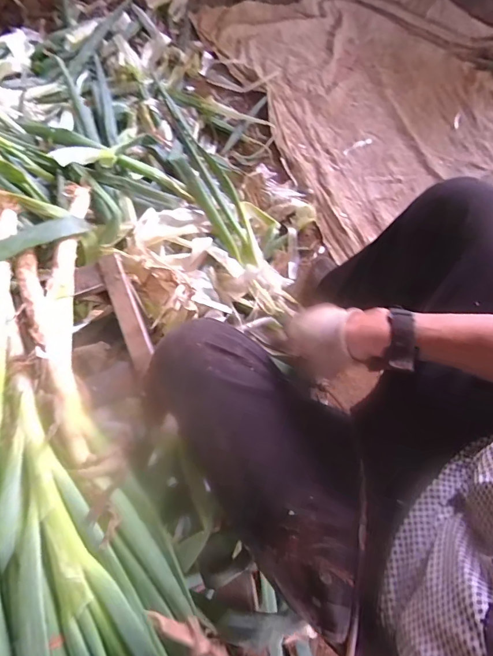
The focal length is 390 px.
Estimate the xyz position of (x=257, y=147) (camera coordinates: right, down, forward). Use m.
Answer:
(0.030, -0.509, 1.085)

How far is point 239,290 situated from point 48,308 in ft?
1.430

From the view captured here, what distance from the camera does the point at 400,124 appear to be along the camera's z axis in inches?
44.95

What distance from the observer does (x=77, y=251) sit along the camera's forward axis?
0.580 m

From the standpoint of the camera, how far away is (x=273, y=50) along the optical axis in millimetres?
1185

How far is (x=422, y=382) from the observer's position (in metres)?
0.476

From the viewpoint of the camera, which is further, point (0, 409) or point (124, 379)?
point (124, 379)

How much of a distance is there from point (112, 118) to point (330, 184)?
601 mm

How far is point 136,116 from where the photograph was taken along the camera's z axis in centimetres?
101.4

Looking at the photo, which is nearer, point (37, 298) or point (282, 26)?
point (37, 298)

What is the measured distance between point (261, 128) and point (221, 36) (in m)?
0.419

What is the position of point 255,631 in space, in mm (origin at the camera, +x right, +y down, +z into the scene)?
(10, 333, 422)

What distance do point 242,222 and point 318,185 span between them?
273mm

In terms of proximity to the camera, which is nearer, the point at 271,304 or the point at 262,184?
the point at 271,304

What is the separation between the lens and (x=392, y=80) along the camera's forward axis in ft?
3.923

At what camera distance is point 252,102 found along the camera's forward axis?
113.9 centimetres

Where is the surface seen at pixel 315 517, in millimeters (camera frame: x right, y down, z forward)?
(71, 195, 394)

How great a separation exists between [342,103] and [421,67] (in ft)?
1.068

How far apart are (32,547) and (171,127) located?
3.214ft

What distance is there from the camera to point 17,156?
30.29 inches

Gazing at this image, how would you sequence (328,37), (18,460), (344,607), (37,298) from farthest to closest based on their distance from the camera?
(328,37), (37,298), (18,460), (344,607)

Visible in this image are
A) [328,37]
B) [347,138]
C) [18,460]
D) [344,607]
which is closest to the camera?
[344,607]

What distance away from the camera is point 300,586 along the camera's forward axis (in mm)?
391
